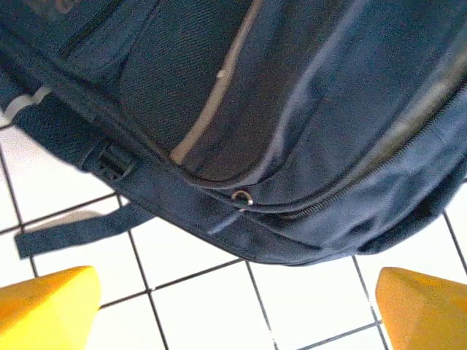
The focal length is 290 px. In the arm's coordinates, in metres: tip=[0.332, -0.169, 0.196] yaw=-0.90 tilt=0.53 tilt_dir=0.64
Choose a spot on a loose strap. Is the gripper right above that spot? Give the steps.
Loose strap: at (81, 230)
Going straight down, the gripper lands at: (231, 225)
Offset right in the picture ~ -0.145 m
Offset up in the picture ~ -0.005 m
Picture right, in the arm's axes = (cos(yaw), sin(yaw)) = (cos(-0.90), sin(-0.90)) = (0.622, -0.783)
Picture up, in the arm's axes = (-sin(yaw), cos(yaw)) = (0.783, 0.622)
Move = offset right * picture right + offset up * picture up = -0.145 * (0.622, -0.783) + (-0.005) * (0.783, 0.622) = (-0.094, 0.110) m
Target = tip + move = (0.332, -0.169) + (-0.094, 0.110) = (0.238, -0.059) m
Length of the move = sqrt((-0.094)**2 + 0.110**2) = 0.145 m
Lined up (within 0.02 m)? 0.145 >= 0.02, so no
